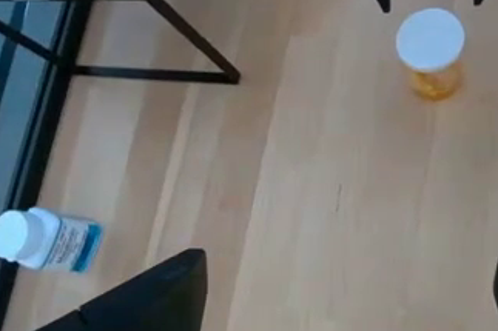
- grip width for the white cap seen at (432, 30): 4.5 centimetres
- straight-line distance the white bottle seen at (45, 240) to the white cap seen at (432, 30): 34.9 centimetres
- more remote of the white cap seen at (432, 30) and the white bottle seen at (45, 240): the white bottle
